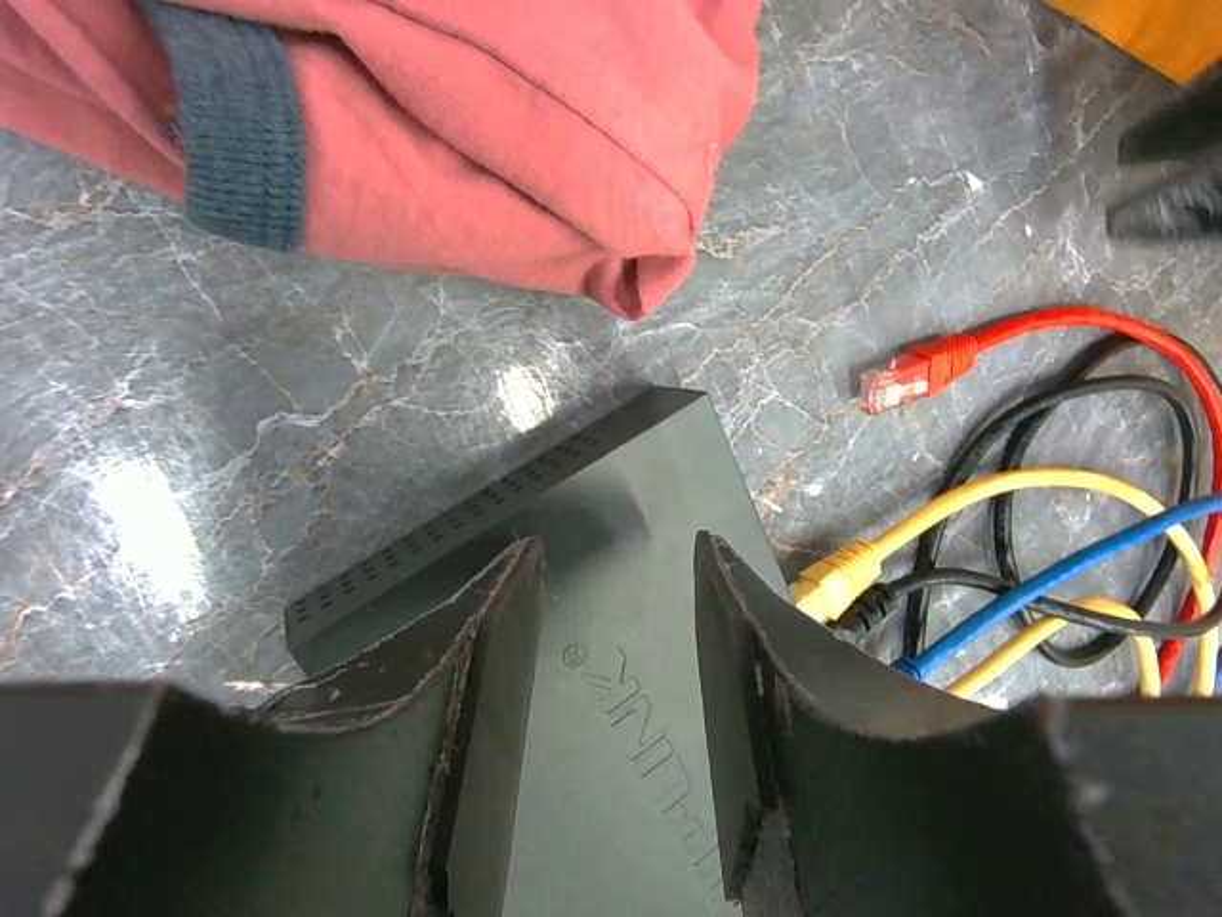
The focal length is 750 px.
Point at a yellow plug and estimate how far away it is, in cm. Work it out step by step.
Location: (829, 583)
Edges: (819, 560), (856, 597)
Span in the image = sqrt((856 - 819)^2 + (597 - 560)^2) = 52 px
Actual span ≈ 1.4 cm
Distance = focal length * actual span / span in the image = 750 * 1.4 / 52 = 20.2 cm
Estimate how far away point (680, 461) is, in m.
0.166
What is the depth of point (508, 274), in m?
0.145
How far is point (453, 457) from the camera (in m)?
0.169
